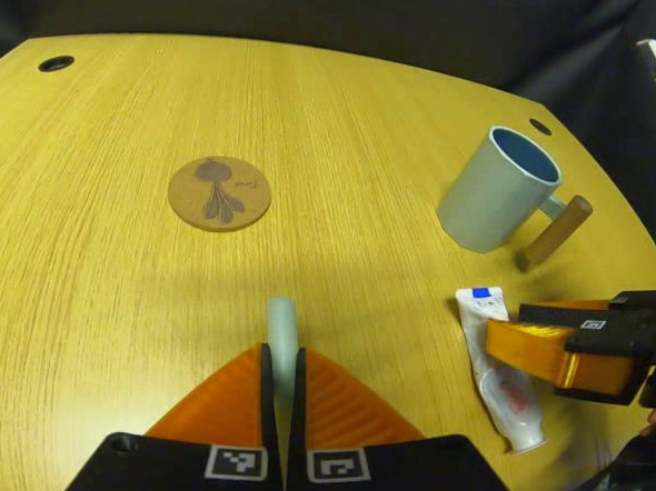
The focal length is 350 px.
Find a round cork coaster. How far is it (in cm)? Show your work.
Pixel: (217, 184)
Edges: (168, 193), (269, 193)
Apparent size = 269 − 168 = 101 px
Actual size ≈ 7.9 cm
Depth = focal length × actual size / apparent size = 350 × 7.9 / 101 = 27.4 cm
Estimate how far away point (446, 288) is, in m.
0.24
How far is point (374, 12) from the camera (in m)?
0.49
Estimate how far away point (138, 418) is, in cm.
14.8
